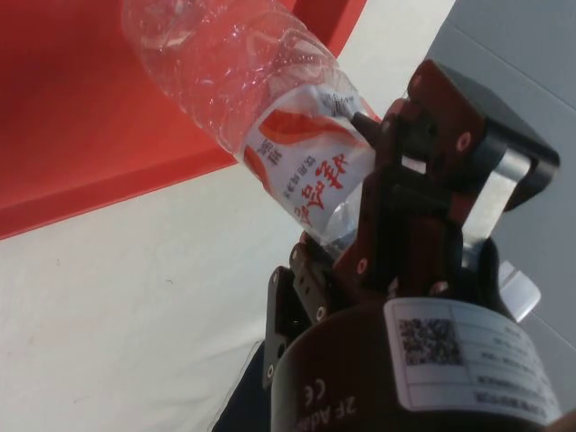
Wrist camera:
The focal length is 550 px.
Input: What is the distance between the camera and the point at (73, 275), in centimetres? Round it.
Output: 40 cm.
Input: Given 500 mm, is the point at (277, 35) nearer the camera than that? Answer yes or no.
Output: Yes.
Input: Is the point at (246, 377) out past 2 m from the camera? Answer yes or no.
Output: No.
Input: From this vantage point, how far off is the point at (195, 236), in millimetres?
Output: 490 mm.
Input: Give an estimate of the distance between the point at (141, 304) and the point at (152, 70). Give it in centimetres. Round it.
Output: 29 cm.
